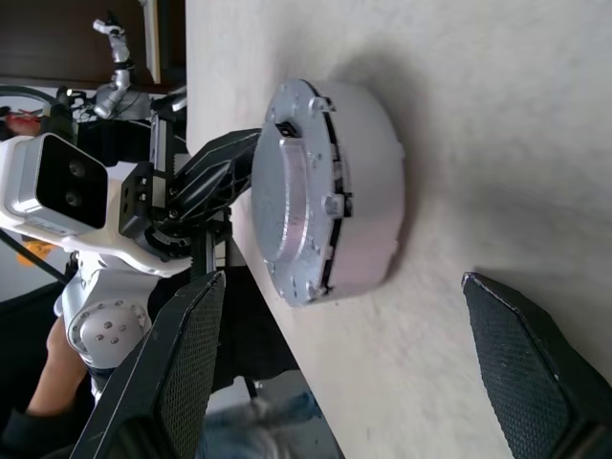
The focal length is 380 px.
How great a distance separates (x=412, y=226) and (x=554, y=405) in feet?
0.21

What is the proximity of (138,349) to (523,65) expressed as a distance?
0.328 feet

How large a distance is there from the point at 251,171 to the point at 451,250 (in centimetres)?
10.0

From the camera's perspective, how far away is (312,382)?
213 millimetres

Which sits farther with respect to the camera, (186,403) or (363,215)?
(363,215)

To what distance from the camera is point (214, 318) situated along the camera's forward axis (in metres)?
0.09

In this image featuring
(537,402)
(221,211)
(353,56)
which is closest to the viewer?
(537,402)

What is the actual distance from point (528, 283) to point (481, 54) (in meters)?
0.06

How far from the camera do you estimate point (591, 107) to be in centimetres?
7.2

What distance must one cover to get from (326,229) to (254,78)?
208 mm

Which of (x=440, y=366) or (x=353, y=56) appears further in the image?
(x=353, y=56)

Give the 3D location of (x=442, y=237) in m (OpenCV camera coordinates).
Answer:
(0.040, 0.003, 0.110)

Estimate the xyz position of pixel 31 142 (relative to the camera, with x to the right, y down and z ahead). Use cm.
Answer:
(-12.6, -3.9, 17.3)

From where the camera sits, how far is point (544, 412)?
0.218ft

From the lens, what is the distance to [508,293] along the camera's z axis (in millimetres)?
85

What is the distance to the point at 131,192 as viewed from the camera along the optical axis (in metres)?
0.20

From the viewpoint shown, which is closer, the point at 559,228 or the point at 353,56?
the point at 559,228

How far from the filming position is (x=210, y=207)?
0.20 metres

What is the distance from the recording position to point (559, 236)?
0.08 meters

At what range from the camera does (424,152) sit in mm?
113

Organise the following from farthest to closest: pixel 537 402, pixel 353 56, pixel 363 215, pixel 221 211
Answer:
pixel 221 211, pixel 353 56, pixel 363 215, pixel 537 402

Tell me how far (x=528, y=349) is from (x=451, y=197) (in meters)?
0.05

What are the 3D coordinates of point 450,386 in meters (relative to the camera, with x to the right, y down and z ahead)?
(0.043, 0.047, 0.110)
